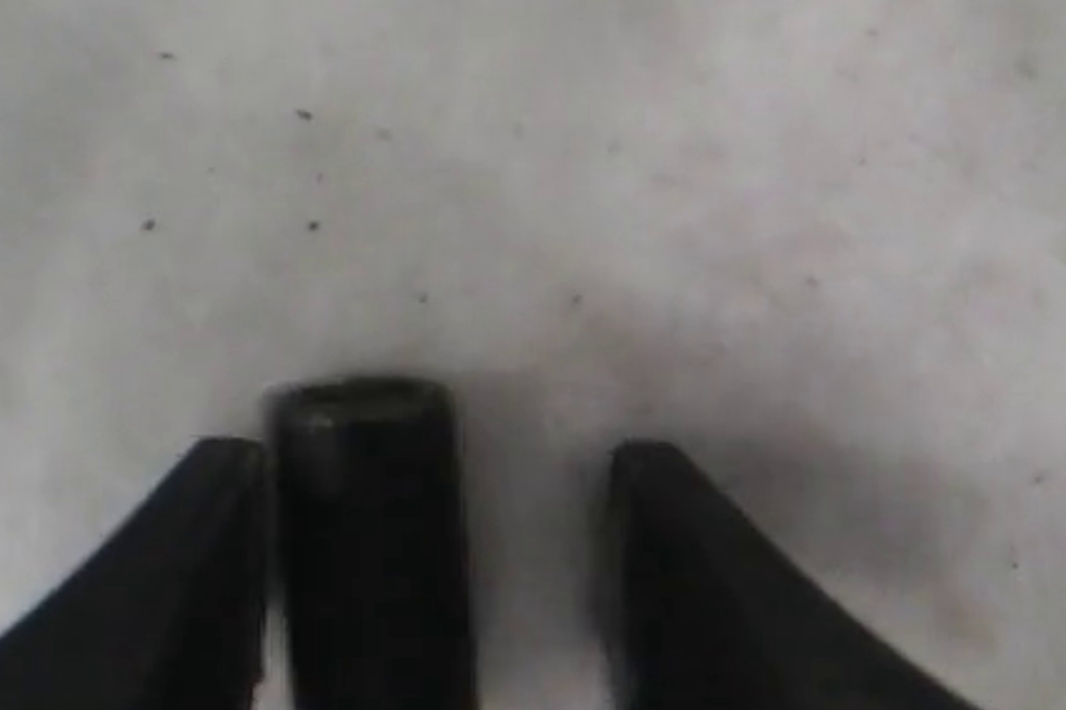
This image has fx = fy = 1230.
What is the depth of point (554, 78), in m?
0.13
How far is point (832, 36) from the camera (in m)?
0.13
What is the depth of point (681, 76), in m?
0.13
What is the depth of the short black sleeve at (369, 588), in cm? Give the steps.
Physical span ≈ 1.8 cm
Edges: (283, 595), (470, 580)
Apparent span = √((470 - 283)² + (595 - 580)²) = 188 px
Depth = focal length · physical span / apparent span = 1230 · 1.8 / 188 = 11.8 cm
